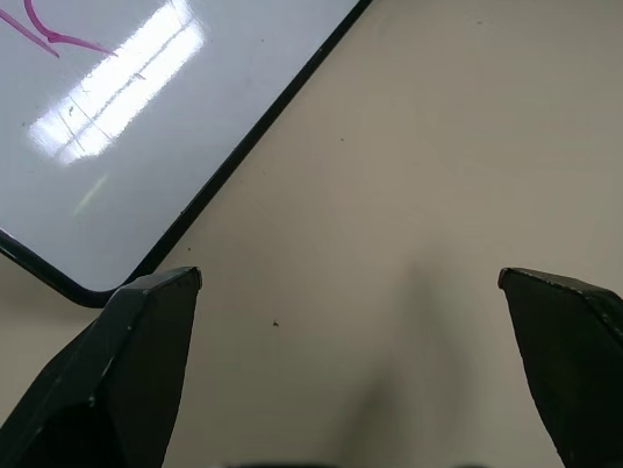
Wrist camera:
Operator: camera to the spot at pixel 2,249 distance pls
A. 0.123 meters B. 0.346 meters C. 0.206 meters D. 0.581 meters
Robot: A
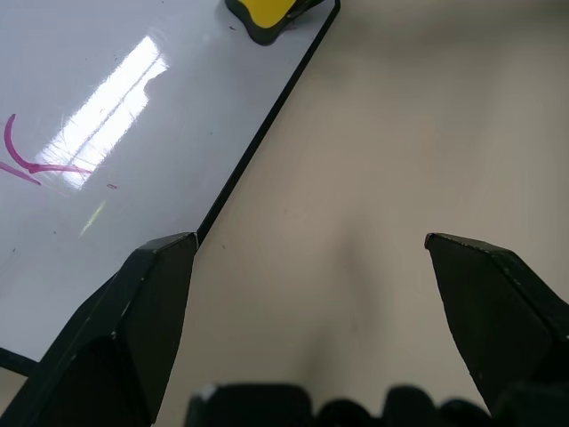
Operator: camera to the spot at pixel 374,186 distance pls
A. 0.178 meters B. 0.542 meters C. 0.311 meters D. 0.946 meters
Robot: A
